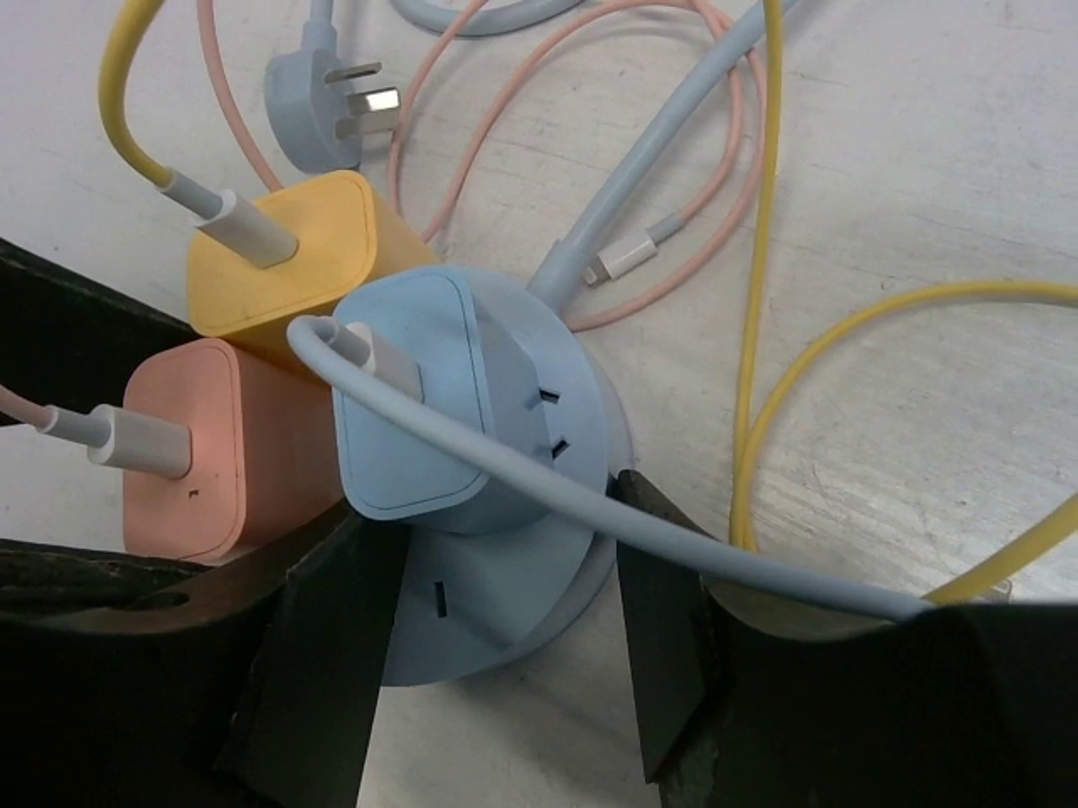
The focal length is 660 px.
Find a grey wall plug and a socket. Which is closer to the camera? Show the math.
Grey wall plug: at (330, 111), depth ~ 20.4 cm
Socket: at (489, 591), depth ~ 13.9 cm
Comparison: 13.9 < 20.4
Closer: socket
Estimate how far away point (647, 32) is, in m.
0.194
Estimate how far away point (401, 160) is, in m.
0.217
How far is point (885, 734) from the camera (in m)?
0.041
